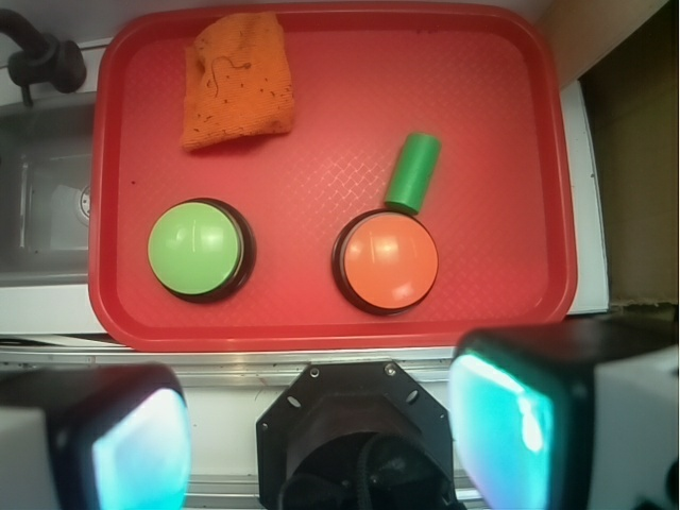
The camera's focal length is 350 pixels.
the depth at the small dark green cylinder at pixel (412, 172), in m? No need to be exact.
The small dark green cylinder at pixel (412, 172) sits about 0.28 metres away.
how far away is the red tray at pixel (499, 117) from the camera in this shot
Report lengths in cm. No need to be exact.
Around 31 centimetres.
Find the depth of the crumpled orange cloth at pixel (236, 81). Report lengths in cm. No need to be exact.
Close to 27 centimetres.
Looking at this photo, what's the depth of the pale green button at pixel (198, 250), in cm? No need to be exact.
27 centimetres.
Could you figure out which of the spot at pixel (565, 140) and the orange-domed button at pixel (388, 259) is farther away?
Probably the spot at pixel (565, 140).
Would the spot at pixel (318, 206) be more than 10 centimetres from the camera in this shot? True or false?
true
